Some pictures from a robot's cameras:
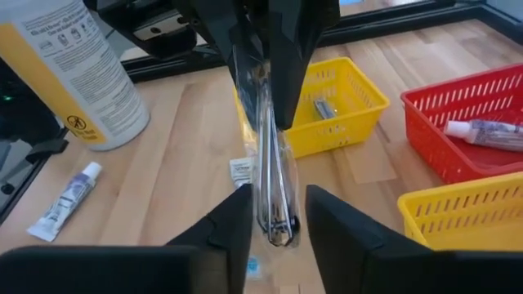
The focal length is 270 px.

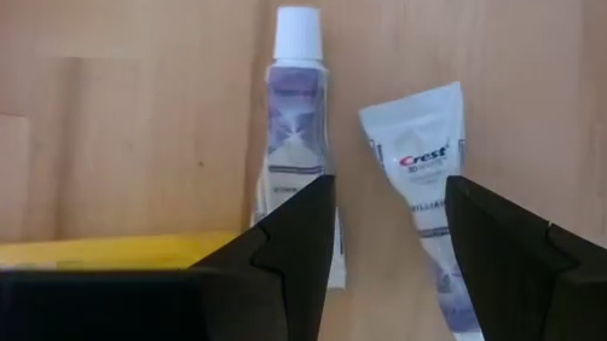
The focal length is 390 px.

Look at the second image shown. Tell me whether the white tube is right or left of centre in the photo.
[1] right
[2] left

[1] right

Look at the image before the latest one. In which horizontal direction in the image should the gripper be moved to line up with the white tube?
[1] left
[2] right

[1] left

